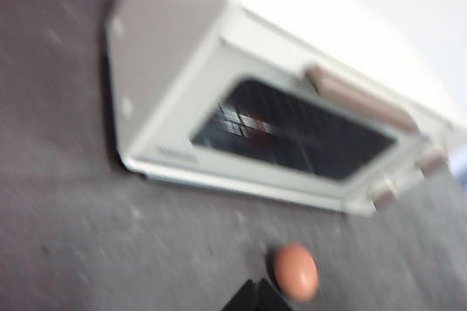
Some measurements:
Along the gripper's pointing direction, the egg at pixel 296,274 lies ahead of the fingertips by 240 mm.
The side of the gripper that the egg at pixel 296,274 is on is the right.
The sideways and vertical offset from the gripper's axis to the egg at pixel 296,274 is 38 mm to the right and 144 mm down.
